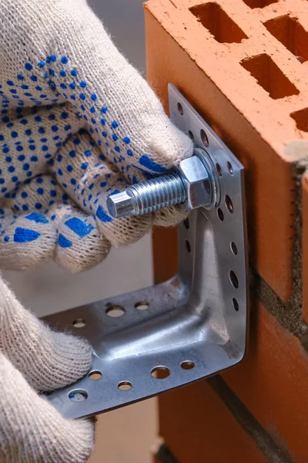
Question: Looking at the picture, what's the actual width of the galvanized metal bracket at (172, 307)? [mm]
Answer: Approx. 77 mm.

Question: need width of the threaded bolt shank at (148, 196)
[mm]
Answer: Approx. 13 mm.

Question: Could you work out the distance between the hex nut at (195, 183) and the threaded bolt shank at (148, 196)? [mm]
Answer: Approx. 22 mm.

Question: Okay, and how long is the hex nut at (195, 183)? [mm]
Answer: Approx. 21 mm.

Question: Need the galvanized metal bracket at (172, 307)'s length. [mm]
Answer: Approx. 131 mm.

